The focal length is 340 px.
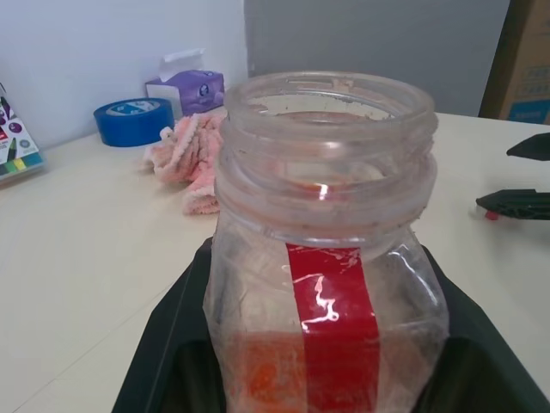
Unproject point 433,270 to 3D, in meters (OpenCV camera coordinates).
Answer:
(0.034, 0.013, 0.072)

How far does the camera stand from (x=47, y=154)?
1.681 ft

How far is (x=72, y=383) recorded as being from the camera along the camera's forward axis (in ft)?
0.659

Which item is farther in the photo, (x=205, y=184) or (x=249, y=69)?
(x=249, y=69)

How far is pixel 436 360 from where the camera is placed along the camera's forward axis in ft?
0.211

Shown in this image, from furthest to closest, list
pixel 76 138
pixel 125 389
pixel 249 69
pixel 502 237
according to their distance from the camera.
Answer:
pixel 249 69
pixel 76 138
pixel 502 237
pixel 125 389

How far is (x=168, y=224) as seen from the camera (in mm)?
341

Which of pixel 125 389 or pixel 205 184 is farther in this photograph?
pixel 205 184

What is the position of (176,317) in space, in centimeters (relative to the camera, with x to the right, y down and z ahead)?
(-1.8, 2.1, 6.4)

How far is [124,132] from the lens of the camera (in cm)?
52.1

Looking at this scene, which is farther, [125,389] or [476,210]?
[476,210]

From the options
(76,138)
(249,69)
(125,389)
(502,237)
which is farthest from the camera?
(249,69)

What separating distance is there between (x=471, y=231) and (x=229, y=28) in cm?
70.0

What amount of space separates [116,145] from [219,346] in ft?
1.776

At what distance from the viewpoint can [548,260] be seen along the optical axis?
267 mm

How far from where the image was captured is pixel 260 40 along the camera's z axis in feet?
2.643

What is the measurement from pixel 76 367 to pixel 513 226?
36.4 cm

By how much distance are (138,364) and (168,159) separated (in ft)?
1.148

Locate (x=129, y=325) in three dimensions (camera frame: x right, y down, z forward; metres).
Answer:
(-0.101, 0.082, 0.235)

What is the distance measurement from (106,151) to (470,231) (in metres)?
0.498

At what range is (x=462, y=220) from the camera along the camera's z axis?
0.315 m

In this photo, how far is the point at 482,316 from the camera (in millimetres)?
67

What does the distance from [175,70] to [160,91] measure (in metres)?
0.048
